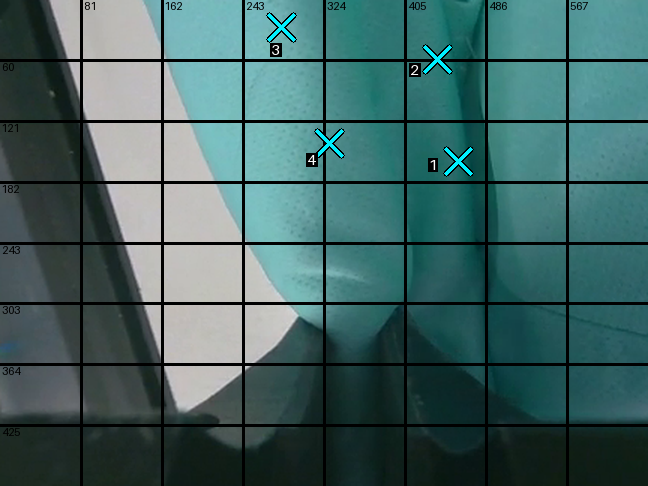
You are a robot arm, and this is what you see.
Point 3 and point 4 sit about 25mm from each other.
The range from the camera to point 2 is 136mm.
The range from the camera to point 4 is 116mm.
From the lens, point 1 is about 141mm away.
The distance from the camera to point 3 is 116mm.
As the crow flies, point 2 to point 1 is 25mm.
